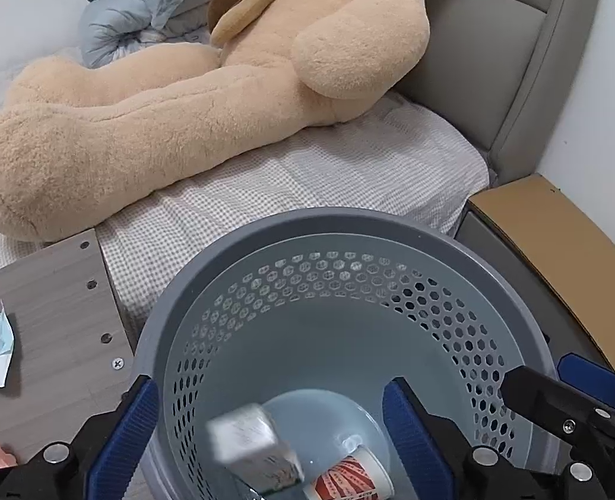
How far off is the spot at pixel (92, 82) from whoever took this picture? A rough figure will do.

About 52 centimeters.

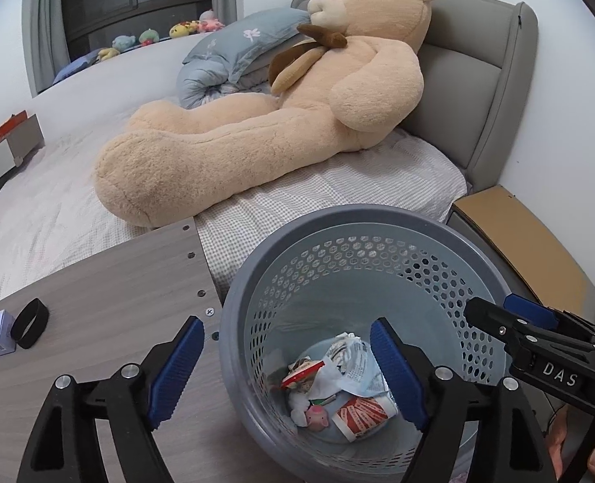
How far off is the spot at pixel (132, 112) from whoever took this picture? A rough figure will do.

About 111 centimeters.

